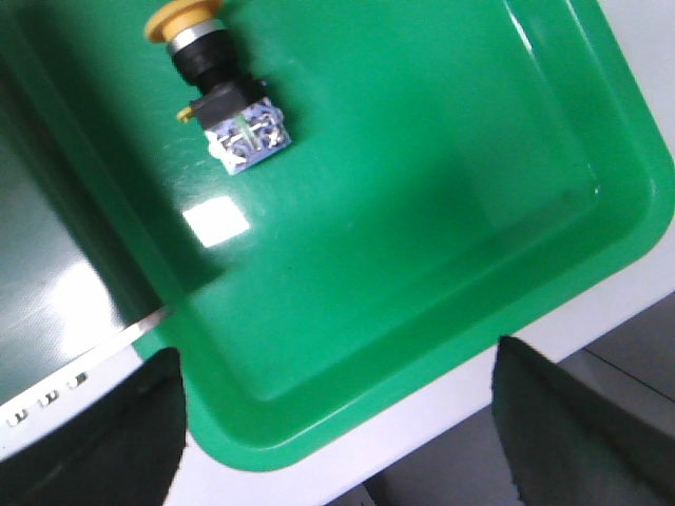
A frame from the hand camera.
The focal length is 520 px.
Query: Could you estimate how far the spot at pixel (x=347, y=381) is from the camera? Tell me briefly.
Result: Roughly 260 mm from the viewpoint.
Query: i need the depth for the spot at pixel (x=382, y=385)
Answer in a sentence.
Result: I'd say 249 mm.
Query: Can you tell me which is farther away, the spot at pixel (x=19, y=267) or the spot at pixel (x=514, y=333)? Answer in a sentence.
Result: The spot at pixel (x=514, y=333) is the more distant one.
